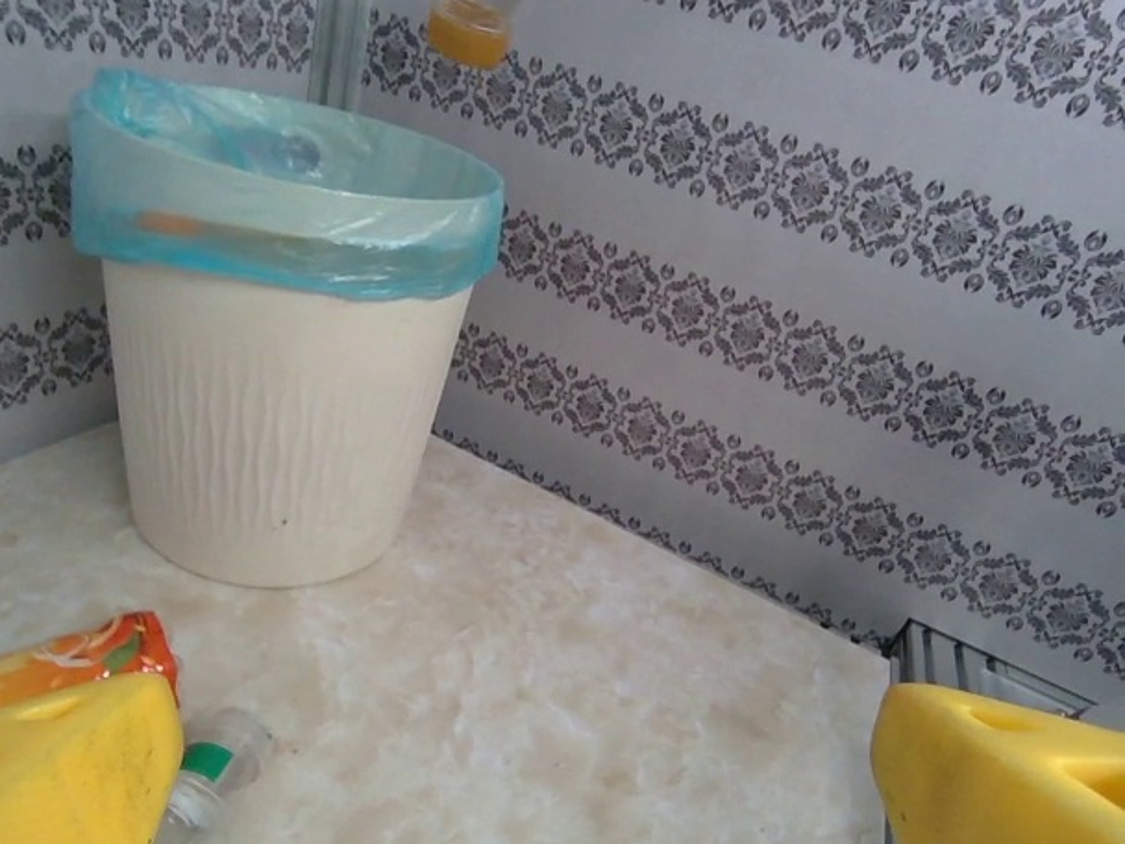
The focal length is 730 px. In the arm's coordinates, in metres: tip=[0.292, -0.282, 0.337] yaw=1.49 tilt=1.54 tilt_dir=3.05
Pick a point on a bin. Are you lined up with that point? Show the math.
Bin: at (296, 250)
Spot straight below the gripper: below the picture
Gap right in the picture: about -0.114 m
Gap up in the picture: about 0.321 m
Picture right, in the arm's axes = (cos(yaw), sin(yaw)) = (cos(1.49), sin(1.49)) = (0.081, 0.997)
Picture up, in the arm's axes = (-sin(yaw), cos(yaw)) = (-0.997, 0.081)
Move = gap right * picture right + gap up * picture up = -0.114 * (0.081, 0.997) + 0.321 * (-0.997, 0.081) = (-0.329, -0.088) m
Target = tip + move = (0.292, -0.282) + (-0.329, -0.088) = (-0.037, -0.370) m
Length of the move = sqrt((-0.329)^2 + (-0.088)^2) = 0.341 m
Lined up (within 0.02 m)? 0.341 >= 0.02, so no
